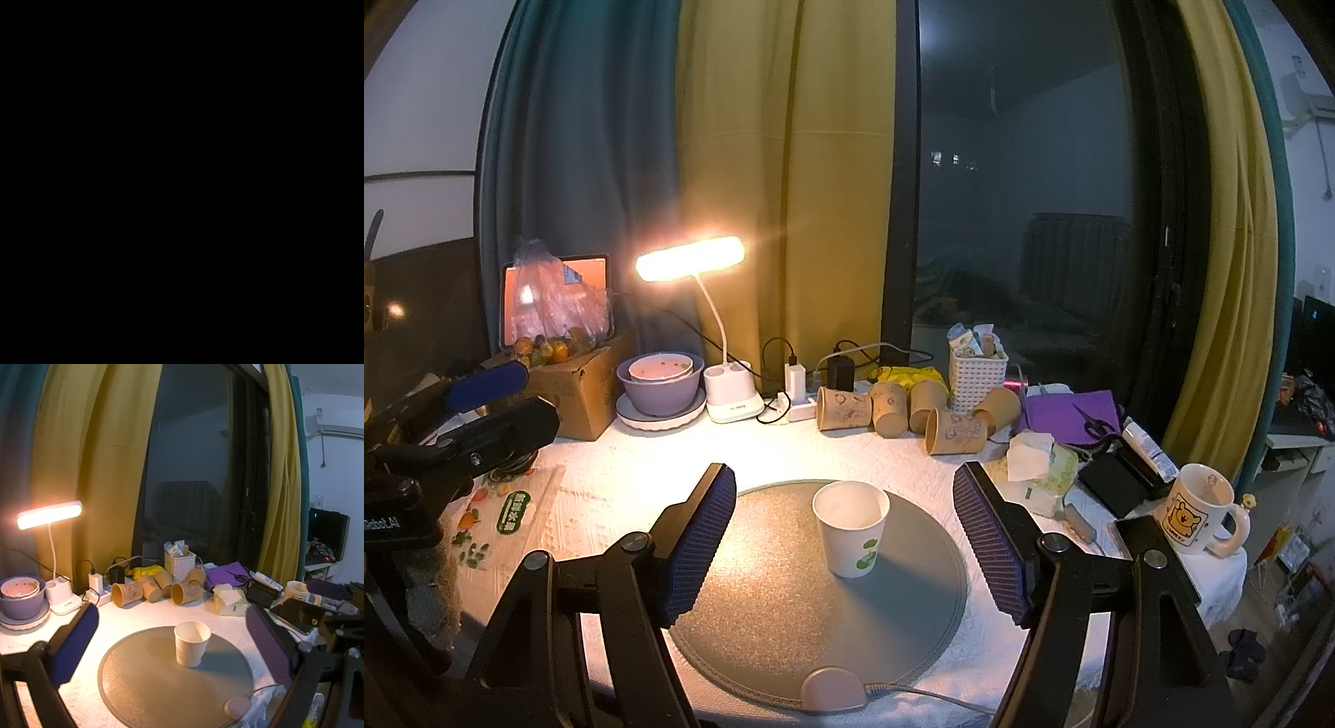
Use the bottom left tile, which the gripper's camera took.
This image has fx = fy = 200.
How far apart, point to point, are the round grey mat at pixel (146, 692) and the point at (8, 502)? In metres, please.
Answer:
0.573 metres
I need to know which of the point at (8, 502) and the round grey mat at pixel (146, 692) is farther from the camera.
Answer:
The point at (8, 502)
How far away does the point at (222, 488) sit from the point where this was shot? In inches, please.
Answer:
49.4 inches
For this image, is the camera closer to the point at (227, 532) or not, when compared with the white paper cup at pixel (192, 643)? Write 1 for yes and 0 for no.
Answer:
0
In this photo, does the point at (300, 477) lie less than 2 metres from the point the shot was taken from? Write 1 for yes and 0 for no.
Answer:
1
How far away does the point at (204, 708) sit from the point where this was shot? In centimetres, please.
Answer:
25.1 centimetres
